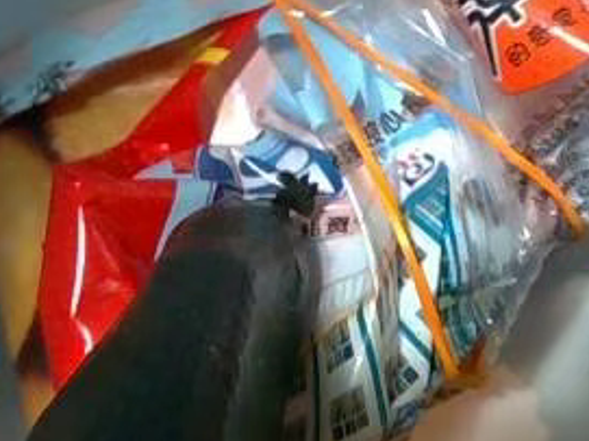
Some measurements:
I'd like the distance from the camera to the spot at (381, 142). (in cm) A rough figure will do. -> 10 cm
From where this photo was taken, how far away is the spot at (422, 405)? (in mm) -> 102 mm
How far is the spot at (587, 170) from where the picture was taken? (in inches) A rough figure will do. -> 4 in
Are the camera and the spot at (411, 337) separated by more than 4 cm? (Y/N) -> Y
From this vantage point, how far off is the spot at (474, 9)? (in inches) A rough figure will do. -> 4 in
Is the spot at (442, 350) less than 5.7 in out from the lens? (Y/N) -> Y
